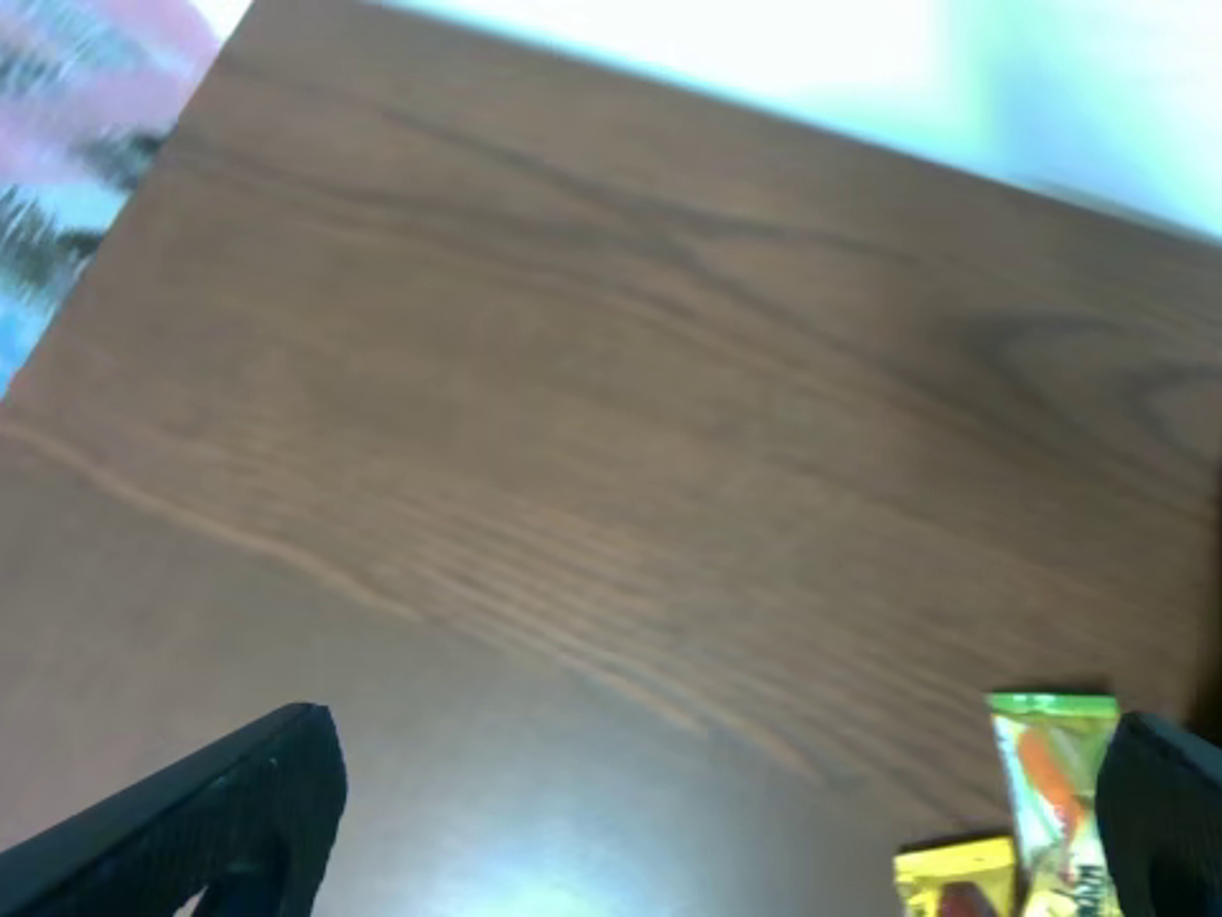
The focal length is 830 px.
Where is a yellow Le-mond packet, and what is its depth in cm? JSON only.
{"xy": [953, 880], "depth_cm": 37.9}
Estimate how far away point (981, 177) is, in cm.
49.4
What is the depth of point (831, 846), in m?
0.399
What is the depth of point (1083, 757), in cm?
38.0
